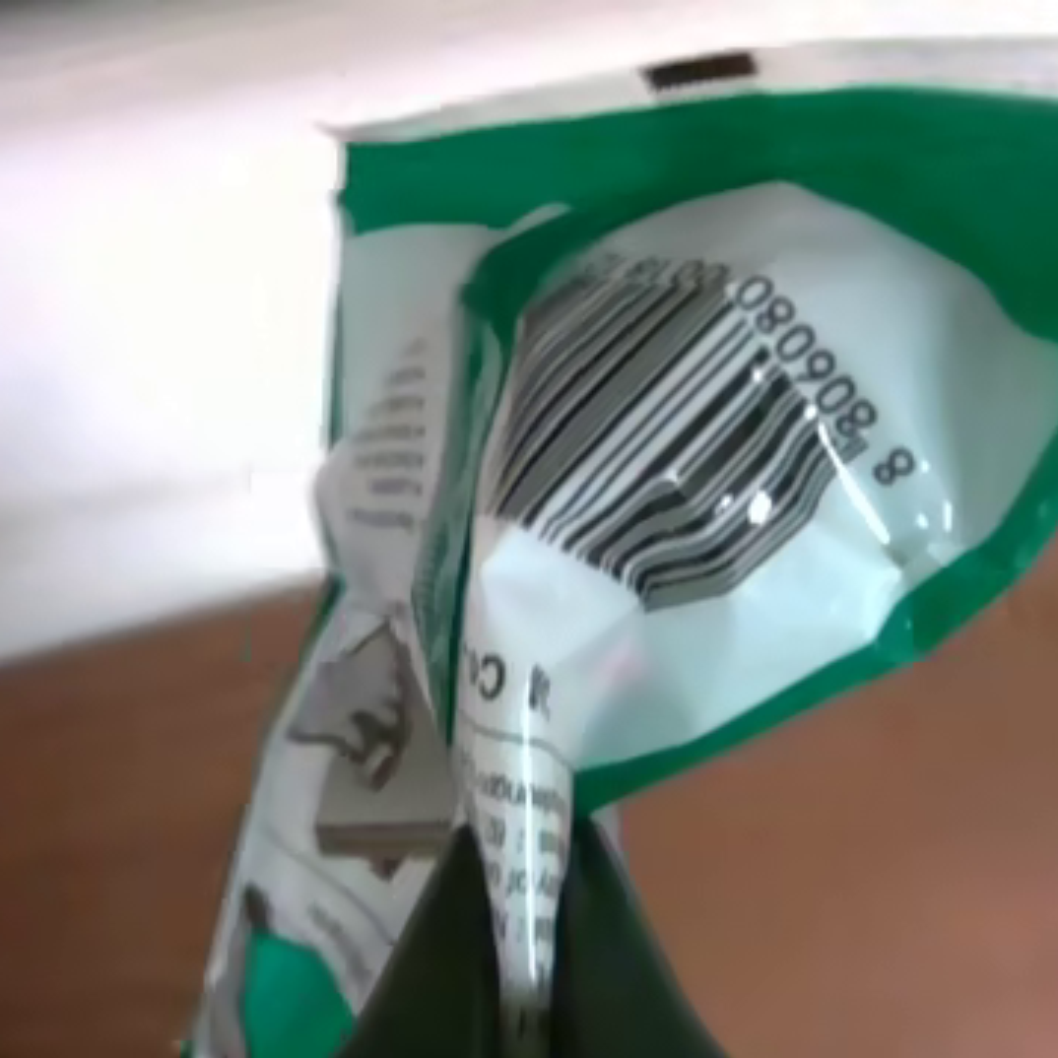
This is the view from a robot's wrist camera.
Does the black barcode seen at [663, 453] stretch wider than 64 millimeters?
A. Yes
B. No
B

